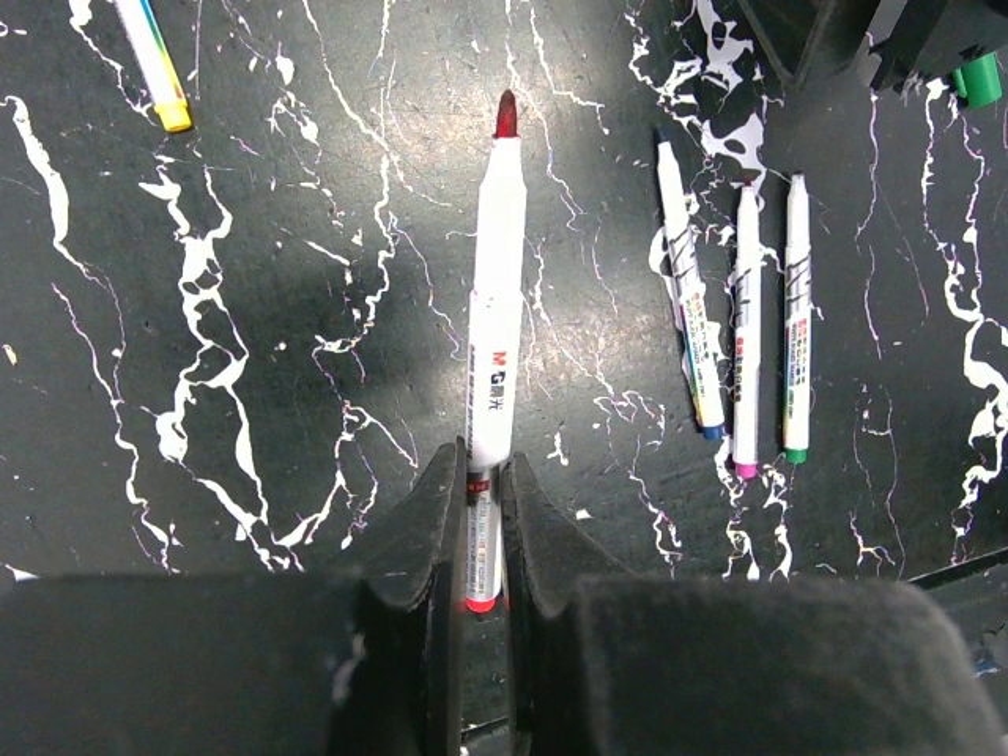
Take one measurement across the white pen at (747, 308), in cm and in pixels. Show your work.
Physical size ~ 12.8 cm
Edge pixels: (745, 478), (749, 186)
Size in pixels = sqrt((749 - 745)**2 + (478 - 186)**2) = 292 px
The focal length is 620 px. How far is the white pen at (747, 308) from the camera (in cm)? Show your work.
Depth = focal length * physical size / size in pixels = 620 * 12.8 / 292 = 27.2 cm
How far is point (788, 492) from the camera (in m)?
0.299
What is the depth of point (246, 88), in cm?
21.9
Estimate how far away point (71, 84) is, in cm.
21.0
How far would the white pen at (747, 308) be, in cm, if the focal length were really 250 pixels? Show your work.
Depth = focal length * physical size / size in pixels = 250 * 12.8 / 292 = 11.0 cm
